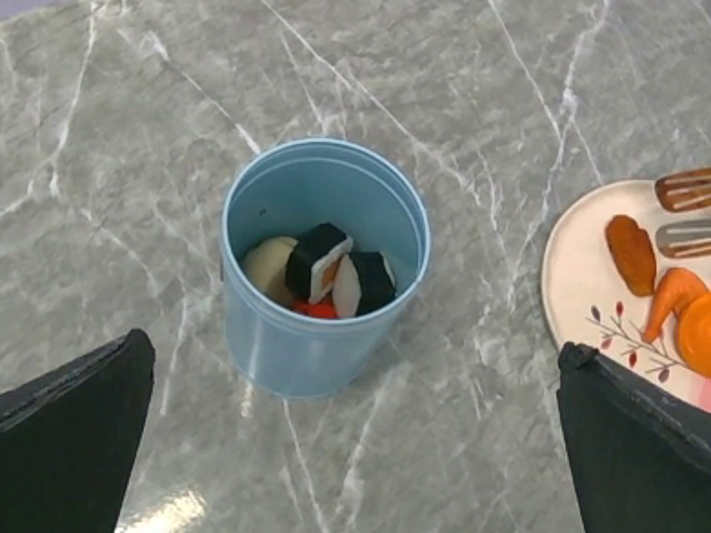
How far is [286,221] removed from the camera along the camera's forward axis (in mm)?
448

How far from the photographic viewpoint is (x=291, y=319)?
0.344 m

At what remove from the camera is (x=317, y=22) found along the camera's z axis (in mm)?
609

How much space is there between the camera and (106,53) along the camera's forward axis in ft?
1.848

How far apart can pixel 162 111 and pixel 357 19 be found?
190mm

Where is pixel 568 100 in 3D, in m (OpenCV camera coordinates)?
(0.188, -0.146, 0.621)

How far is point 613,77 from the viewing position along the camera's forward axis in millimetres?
641

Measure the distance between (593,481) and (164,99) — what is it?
500mm

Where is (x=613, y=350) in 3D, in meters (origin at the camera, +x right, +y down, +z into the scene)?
(0.193, 0.062, 0.523)

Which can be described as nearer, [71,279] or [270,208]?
[270,208]

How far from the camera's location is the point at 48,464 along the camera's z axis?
0.106 metres

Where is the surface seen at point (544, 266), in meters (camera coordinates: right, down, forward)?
(0.144, 0.000, 0.537)

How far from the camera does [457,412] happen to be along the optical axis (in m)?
0.494

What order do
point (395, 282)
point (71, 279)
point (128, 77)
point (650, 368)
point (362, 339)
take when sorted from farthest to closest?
point (128, 77) > point (650, 368) > point (71, 279) > point (395, 282) > point (362, 339)

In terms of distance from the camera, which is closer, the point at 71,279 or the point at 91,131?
the point at 71,279

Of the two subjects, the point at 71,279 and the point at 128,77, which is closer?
the point at 71,279

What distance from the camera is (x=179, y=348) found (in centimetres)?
48.1

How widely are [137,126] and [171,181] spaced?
5.4 cm

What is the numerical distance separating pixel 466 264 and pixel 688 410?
0.439m

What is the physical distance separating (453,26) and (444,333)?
289 millimetres

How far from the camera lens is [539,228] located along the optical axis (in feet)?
1.850

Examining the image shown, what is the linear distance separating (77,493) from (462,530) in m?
0.390

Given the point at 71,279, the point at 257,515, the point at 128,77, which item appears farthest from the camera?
the point at 128,77
